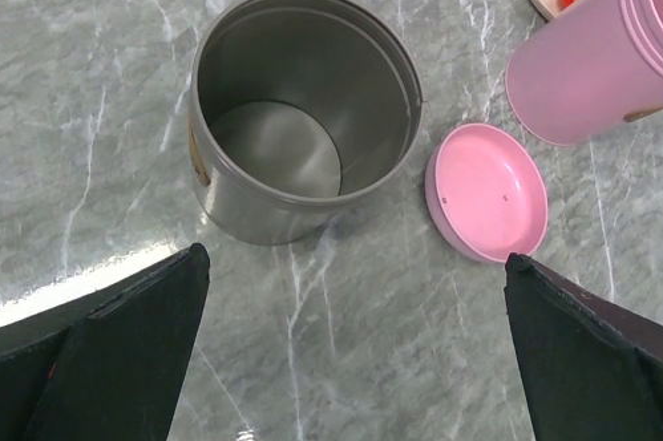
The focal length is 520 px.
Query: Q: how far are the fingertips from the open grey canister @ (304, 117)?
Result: 25.7 cm away.
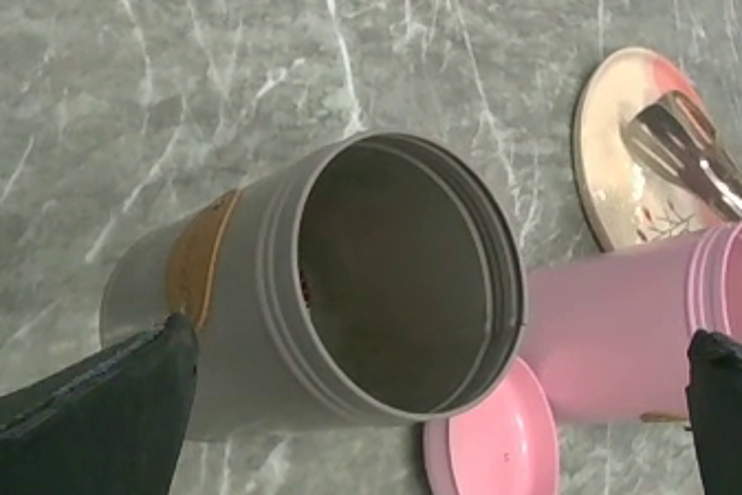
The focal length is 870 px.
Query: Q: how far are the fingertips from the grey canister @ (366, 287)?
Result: 26.4 cm away.
